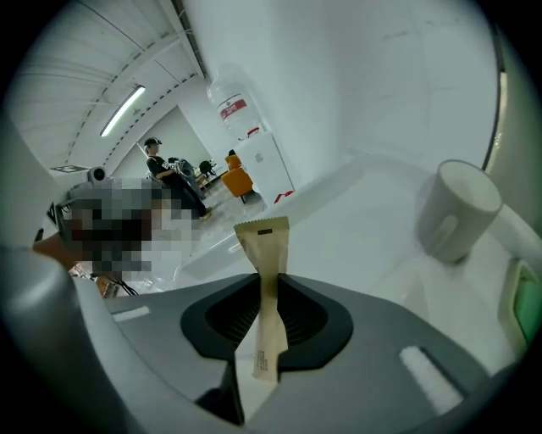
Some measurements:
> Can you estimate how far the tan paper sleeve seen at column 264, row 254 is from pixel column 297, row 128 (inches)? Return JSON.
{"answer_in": 22}
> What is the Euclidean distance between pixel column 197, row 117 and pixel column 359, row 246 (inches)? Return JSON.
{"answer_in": 181}
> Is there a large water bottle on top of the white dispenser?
Yes, there is.
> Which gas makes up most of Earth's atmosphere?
Nitrogen
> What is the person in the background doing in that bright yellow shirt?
The person in the background is wearing a dark shirt, not a bright yellow one, and appears to be standing.
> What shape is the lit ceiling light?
A long, straight tube
